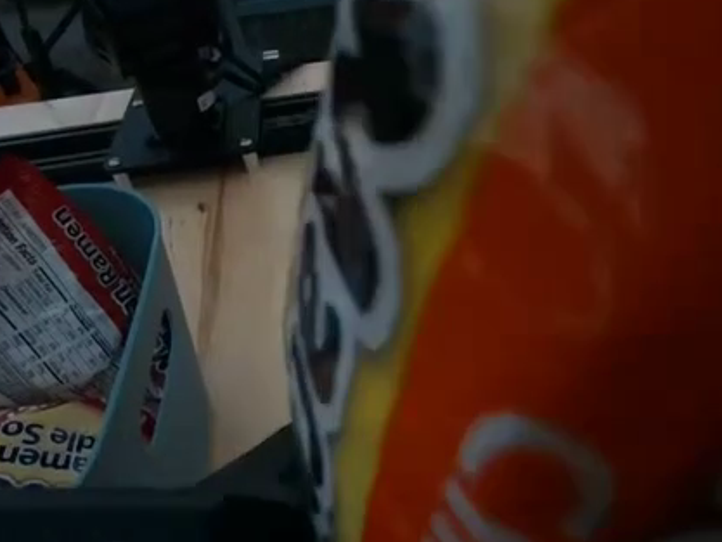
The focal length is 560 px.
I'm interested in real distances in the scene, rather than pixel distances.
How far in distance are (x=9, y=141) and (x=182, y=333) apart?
40.4cm

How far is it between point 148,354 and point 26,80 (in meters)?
2.05

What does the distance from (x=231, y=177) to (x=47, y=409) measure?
0.925 feet

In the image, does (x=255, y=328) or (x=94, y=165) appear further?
(x=94, y=165)

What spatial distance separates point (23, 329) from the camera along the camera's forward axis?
0.808 feet

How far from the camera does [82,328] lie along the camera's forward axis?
0.835 feet

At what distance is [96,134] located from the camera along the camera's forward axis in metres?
0.53

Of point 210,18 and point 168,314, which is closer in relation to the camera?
point 168,314

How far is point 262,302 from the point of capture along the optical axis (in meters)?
0.37

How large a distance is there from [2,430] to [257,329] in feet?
0.50

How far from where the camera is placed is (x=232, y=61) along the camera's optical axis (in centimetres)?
50.9

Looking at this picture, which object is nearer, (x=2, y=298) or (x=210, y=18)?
(x=2, y=298)

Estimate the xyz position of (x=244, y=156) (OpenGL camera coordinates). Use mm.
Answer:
(-94, 94, -478)

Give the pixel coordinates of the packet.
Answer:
(644, 286)

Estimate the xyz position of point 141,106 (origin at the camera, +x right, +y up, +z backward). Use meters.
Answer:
(-0.197, 0.149, -0.536)

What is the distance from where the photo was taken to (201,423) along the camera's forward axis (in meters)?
0.27

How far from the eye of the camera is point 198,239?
42.1cm

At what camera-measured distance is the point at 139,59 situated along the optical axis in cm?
44.6
